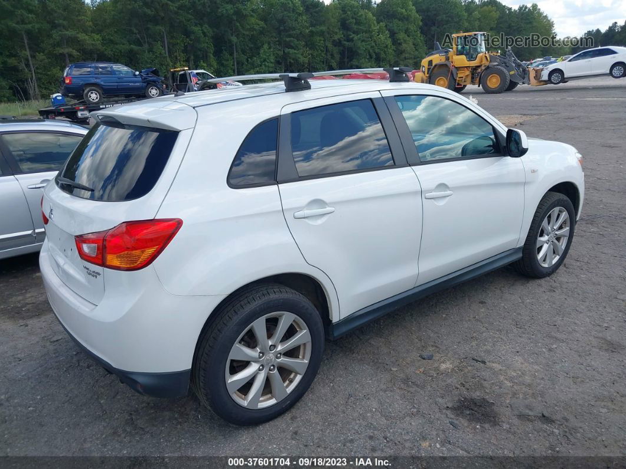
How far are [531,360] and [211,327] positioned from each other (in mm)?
2134

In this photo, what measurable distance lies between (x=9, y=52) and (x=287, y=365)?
5387 cm

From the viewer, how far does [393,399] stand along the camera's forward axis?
3.05m

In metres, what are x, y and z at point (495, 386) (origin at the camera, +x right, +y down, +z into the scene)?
(1.11, 0.93, 3.15)

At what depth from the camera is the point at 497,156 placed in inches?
154

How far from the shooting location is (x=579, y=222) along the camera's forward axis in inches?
244

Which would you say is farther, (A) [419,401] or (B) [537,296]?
(B) [537,296]

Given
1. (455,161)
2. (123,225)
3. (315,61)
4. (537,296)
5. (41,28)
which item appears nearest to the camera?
(123,225)

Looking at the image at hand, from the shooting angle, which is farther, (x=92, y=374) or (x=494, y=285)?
(x=494, y=285)

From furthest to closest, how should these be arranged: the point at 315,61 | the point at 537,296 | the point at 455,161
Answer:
1. the point at 315,61
2. the point at 537,296
3. the point at 455,161

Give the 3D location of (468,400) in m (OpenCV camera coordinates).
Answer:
(0.91, 0.98, 3.03)

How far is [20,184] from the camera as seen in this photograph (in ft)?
16.5

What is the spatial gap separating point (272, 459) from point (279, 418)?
324 mm

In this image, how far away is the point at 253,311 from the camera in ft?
8.65

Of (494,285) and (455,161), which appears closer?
(455,161)

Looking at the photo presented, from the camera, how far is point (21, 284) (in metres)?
5.09

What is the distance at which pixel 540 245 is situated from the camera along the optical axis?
4.47 metres

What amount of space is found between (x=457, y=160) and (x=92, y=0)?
76.4 m

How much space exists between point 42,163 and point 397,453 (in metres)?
4.61

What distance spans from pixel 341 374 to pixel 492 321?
1353mm

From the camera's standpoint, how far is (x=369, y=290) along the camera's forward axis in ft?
10.6

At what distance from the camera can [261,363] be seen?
2797 mm

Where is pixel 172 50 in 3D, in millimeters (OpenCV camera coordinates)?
(-15766, -20714, 57969)
